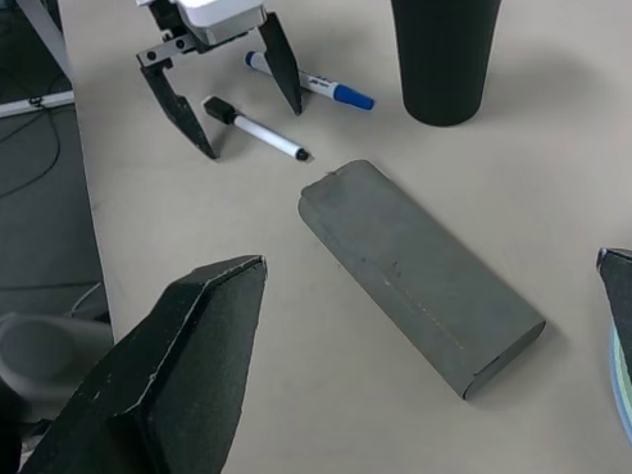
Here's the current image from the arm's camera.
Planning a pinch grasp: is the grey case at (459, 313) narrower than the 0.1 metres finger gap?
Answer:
Yep.
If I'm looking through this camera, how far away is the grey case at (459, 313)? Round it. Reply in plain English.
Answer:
Approximately 0.26 metres.
